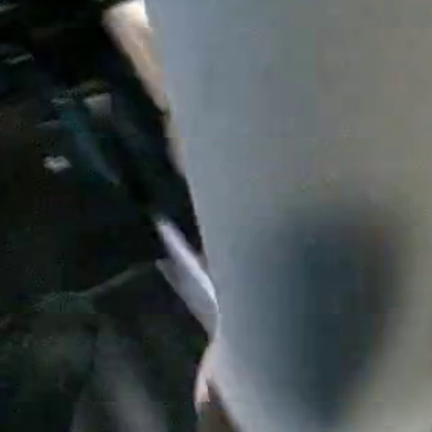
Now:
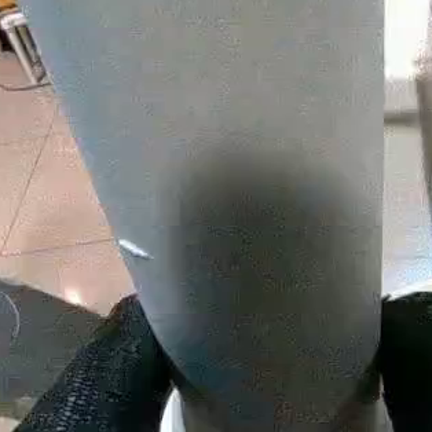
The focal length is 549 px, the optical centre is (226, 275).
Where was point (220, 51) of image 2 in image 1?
moved
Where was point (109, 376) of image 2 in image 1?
on the gripper
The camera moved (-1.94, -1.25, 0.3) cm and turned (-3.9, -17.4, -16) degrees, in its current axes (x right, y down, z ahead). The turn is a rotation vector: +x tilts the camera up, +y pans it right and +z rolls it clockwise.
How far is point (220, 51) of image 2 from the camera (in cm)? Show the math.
Match in image 1: it moved, so can't triangulate
Depth by eye ≈ 5.4 cm
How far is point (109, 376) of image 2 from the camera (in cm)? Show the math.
Match in image 1: it moves with the camera, so can't triangulate
Depth by eye ≈ 8.2 cm
